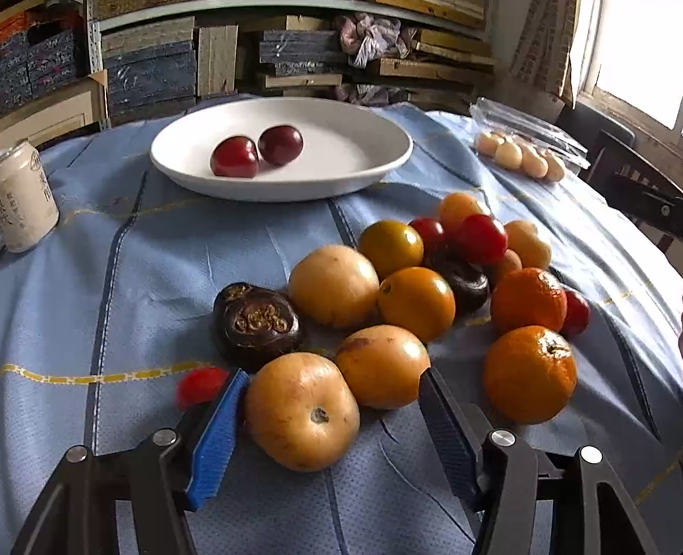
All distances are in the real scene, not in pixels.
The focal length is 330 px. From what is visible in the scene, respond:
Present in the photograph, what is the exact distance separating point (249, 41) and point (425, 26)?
2.832 feet

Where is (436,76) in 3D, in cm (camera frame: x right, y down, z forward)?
(46.8, -98.5, 131.7)

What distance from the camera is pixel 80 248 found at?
192 millimetres

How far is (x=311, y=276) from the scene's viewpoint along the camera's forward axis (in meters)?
0.160

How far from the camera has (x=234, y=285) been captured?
0.157 metres

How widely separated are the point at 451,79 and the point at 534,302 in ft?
5.405

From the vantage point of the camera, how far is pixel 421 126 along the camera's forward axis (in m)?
0.458

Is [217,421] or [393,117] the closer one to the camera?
[217,421]

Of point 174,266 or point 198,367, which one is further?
point 174,266

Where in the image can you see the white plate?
(375, 169)

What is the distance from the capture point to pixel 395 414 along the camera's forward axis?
0.449 ft

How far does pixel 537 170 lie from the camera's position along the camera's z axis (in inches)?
14.64

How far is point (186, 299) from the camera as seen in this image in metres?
0.171

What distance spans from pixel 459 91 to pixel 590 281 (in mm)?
1649

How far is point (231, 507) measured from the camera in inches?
3.85

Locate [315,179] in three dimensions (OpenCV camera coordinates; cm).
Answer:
(-1.8, -6.7, 21.5)

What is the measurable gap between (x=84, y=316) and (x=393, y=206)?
0.810ft

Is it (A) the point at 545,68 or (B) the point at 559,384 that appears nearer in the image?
(B) the point at 559,384
